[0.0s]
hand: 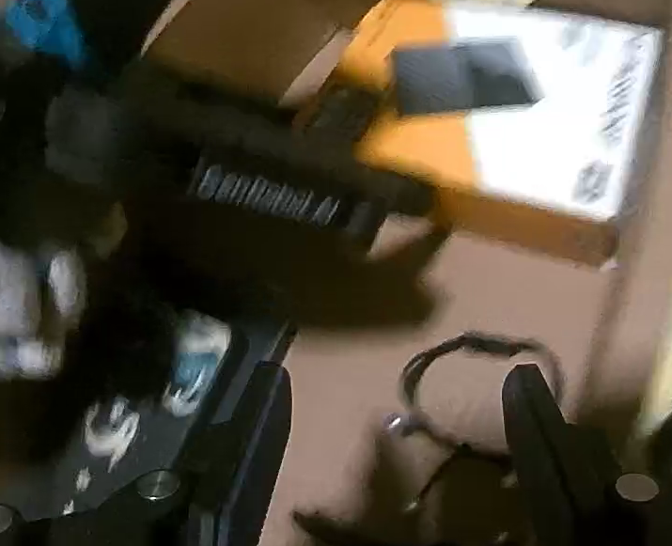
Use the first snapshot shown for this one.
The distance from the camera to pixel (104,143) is 0.11 meters.
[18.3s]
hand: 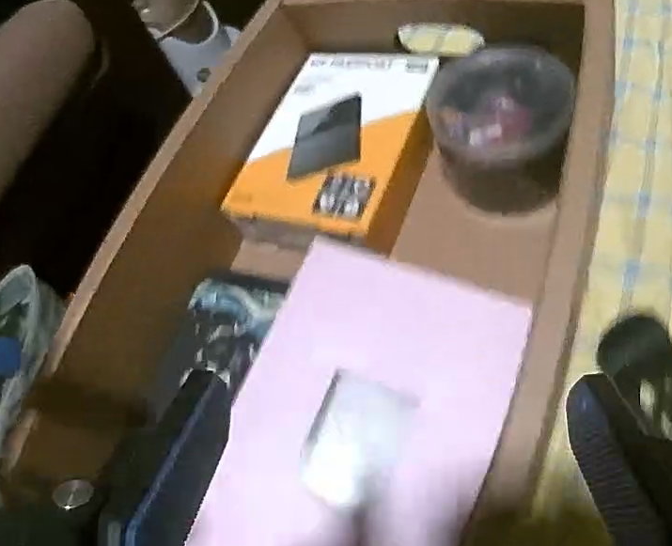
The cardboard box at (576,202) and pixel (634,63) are 0.21 meters apart.
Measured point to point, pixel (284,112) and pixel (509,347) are 0.22 meters apart.
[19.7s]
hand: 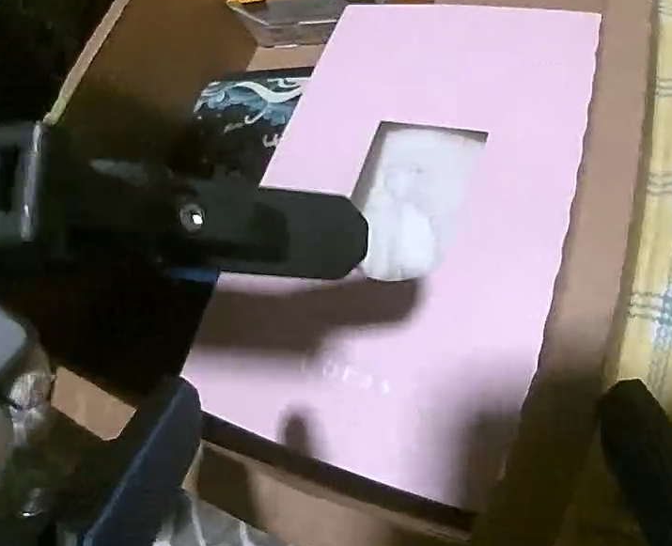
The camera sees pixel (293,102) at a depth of 0.25 meters.
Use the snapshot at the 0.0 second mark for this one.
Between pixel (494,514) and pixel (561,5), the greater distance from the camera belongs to pixel (561,5).
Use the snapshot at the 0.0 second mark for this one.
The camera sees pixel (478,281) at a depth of 0.23 meters.
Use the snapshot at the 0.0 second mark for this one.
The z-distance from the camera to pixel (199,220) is 0.29 meters.
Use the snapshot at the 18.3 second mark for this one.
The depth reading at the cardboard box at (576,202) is 0.21 meters.
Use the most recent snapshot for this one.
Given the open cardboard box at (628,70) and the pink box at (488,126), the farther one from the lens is the pink box.
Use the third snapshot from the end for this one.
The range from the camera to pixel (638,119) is 0.19 meters.
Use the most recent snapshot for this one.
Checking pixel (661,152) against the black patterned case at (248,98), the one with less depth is pixel (661,152).
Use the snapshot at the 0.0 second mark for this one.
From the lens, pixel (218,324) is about 0.23 meters away.
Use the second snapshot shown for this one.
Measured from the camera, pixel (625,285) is 0.28 meters away.
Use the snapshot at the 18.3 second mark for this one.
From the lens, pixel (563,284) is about 0.20 meters away.
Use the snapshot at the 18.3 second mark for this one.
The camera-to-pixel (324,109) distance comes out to 0.36 meters.
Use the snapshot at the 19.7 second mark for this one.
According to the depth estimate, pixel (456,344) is 0.15 meters from the camera.
